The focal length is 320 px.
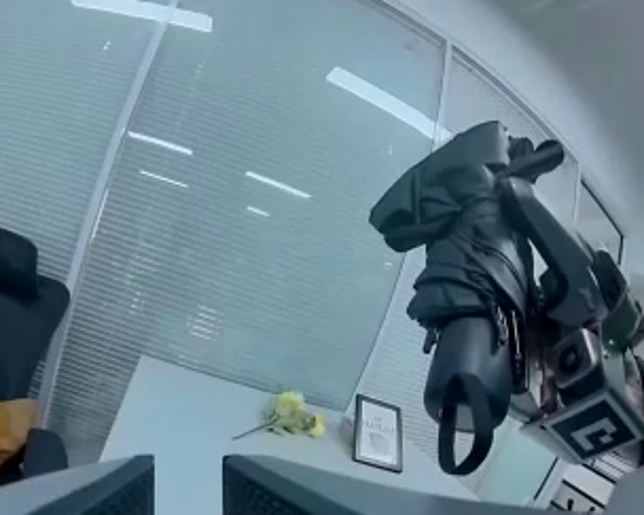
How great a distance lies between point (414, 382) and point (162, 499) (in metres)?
1.188

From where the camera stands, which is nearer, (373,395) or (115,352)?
(115,352)

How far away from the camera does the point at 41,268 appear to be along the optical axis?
0.751 m

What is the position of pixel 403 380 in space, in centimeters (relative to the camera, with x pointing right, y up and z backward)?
(35.4, -48.6, -132.3)

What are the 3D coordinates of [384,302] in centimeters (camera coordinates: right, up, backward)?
(23.9, -16.4, -127.2)

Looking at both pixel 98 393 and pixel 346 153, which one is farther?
pixel 346 153

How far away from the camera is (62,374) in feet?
2.530

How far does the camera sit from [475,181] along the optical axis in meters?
0.262

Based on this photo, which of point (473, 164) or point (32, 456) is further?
point (32, 456)

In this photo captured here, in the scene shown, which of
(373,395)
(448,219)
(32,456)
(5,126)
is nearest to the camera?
(448,219)

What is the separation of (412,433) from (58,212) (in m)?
1.658

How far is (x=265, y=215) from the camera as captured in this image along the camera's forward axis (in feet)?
3.536

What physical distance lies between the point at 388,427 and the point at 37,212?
51.06 inches

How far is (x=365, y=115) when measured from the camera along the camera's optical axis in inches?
49.34

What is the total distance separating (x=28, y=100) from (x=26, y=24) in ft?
1.153

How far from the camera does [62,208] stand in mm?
789

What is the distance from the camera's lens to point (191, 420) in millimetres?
621

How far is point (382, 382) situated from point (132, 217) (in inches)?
44.06

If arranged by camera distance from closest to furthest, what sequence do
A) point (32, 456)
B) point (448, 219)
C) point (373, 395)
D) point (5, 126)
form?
1. point (448, 219)
2. point (32, 456)
3. point (5, 126)
4. point (373, 395)

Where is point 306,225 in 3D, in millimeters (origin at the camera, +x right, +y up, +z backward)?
(-52, 110, -1138)

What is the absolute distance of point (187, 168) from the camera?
3.184 ft

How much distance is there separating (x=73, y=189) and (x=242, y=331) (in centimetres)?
74.9

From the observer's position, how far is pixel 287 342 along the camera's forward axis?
3.631ft
